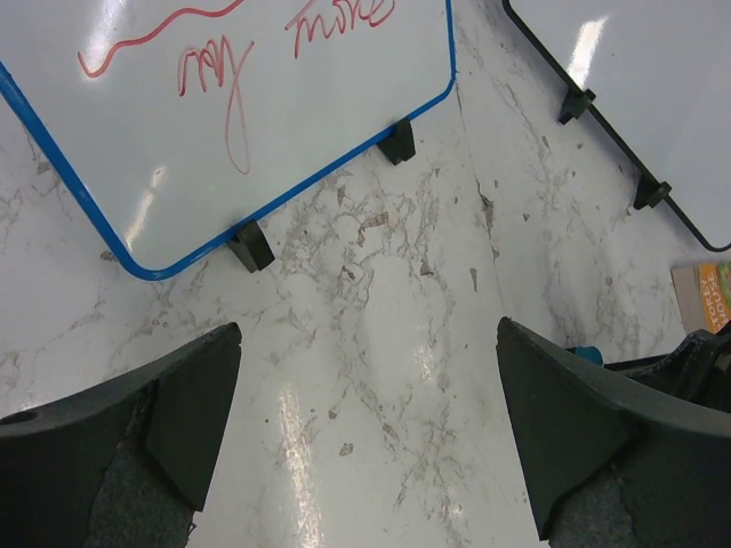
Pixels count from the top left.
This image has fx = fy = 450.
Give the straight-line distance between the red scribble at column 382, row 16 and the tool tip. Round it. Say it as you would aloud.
Twenty-five centimetres

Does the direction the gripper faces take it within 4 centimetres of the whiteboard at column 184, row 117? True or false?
False

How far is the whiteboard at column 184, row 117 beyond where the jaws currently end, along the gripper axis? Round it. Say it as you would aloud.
Thirteen centimetres

